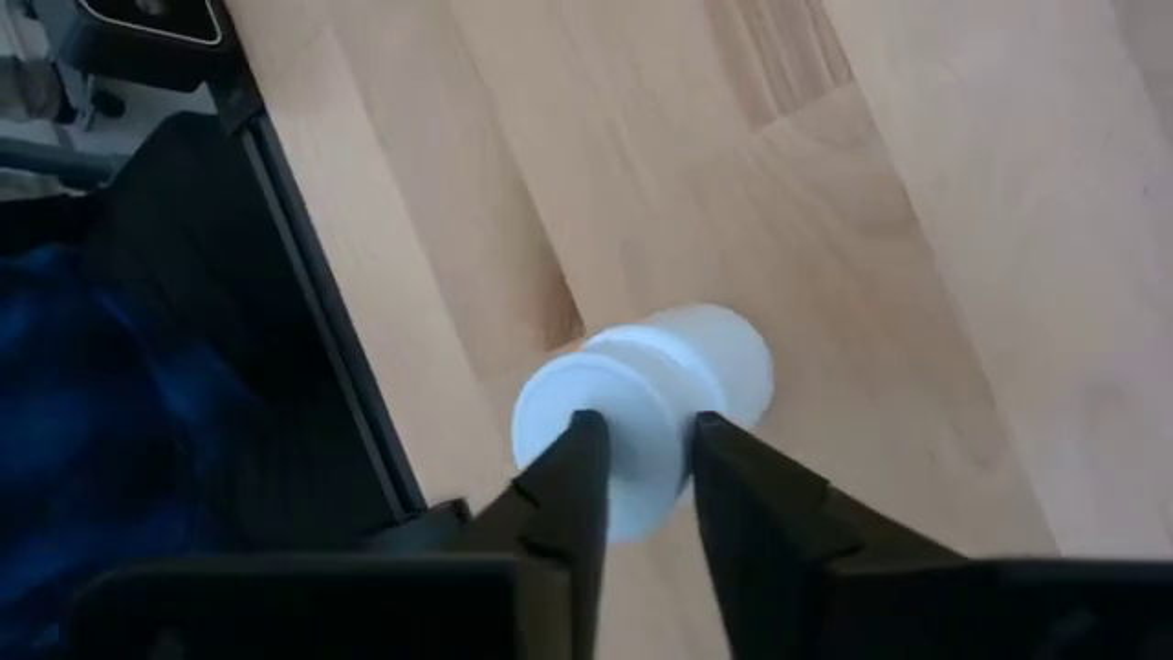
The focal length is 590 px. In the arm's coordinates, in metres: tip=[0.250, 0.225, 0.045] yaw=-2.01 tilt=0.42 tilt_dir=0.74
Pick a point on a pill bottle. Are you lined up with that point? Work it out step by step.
Pill bottle: pixel (646, 413)
Where the gripper would land: (646, 433)
Offset right in the image ≈ 0.003 m
Offset up in the image ≈ 0.008 m
Image right, in the arm's axes = (cos(yaw), sin(yaw)) = (cos(-2.01), sin(-2.01)) = (-0.425, -0.905)
Image up, in the arm's axes = (-sin(yaw), cos(yaw)) = (0.905, -0.425)
Move = offset right × image right + offset up × image up = 0.003 × (-0.425, -0.905) + 0.008 × (0.905, -0.425) = (0.006, -0.006) m
Target = tip + move = (0.250, 0.225) + (0.006, -0.006) = (0.256, 0.219) m
Distance to move = √(0.006² + (-0.006)²) = 0.008 m
Lined up (within 0.02 m)? 0.008 < 0.02, so yes
